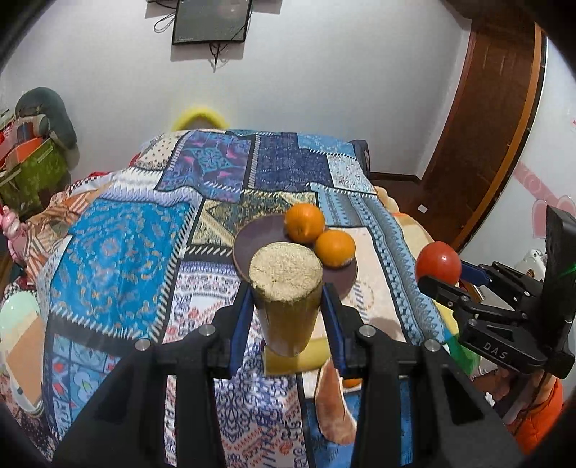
[request] From the camera, how far is the patchwork quilt at (x=119, y=248)?
[reply] 25.6 centimetres
[request] distance camera point (x=389, y=58)
[reply] 108.5 centimetres
[request] How far off is the pinkish fruit wedge at (x=333, y=407) from whoever took this picture?
[reply] 16.4 centimetres
[request] Now determine: point (x=127, y=181) or point (x=417, y=95), which is farther from the camera?
[reply] point (x=417, y=95)
